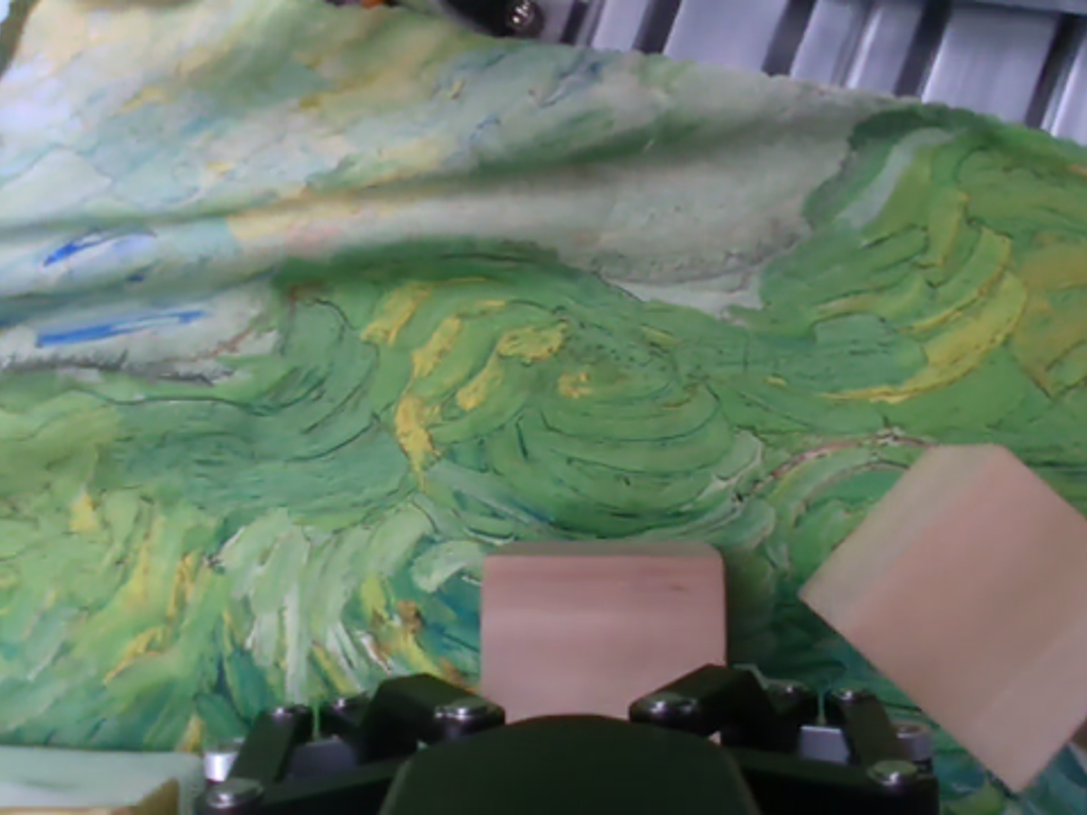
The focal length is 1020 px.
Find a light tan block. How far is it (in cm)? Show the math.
Location: (605, 630)
Edges: (481, 630), (725, 630)
Size in the image = 725 - 481 = 244 px
Physical size: about 6.0 cm
Depth = focal length * physical size / size in the image = 1020 * 6.0 / 244 = 25.1 cm
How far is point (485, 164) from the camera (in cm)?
31.5
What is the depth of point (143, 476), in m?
0.317
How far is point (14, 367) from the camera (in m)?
0.317
